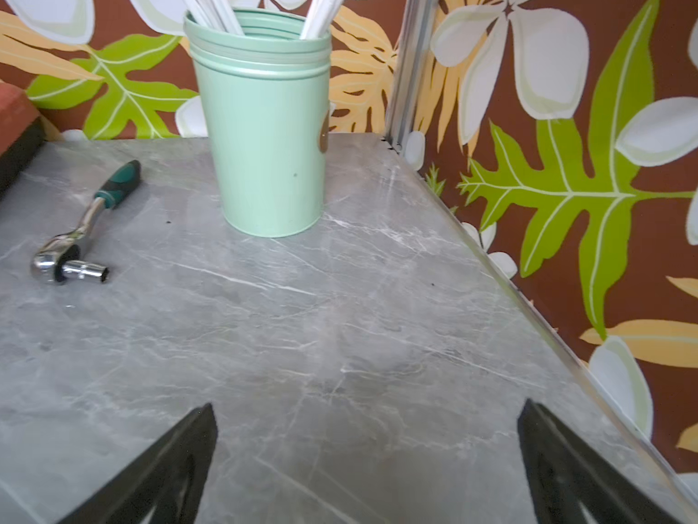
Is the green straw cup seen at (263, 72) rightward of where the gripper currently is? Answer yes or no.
No.

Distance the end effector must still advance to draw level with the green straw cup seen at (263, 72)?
17.2 centimeters.

